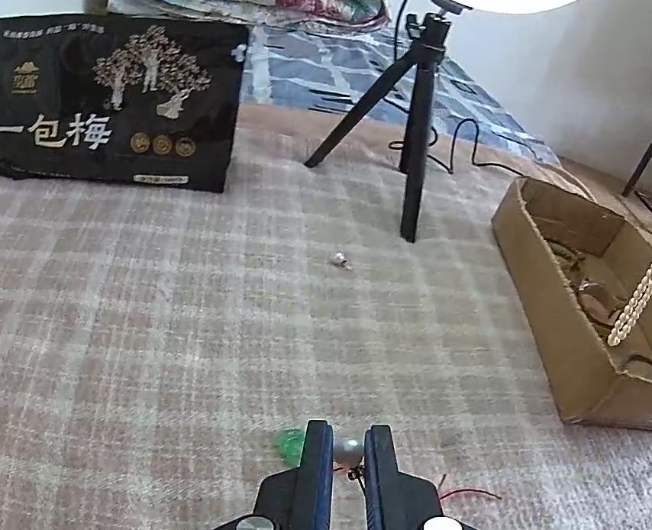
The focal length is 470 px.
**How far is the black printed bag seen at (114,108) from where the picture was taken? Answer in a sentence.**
I'd say 0.348 metres.

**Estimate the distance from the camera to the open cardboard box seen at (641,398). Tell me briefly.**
0.257 metres.

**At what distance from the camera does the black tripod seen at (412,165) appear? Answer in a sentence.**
It's roughly 0.413 metres from the lens.

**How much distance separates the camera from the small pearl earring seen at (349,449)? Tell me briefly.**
Estimated at 0.112 metres.

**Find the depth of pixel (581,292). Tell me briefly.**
About 0.392 metres.

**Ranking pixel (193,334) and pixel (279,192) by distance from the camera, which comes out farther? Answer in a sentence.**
That's pixel (279,192).

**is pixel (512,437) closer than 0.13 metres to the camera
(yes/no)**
no

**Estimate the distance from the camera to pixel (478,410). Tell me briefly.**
0.281 metres or so.

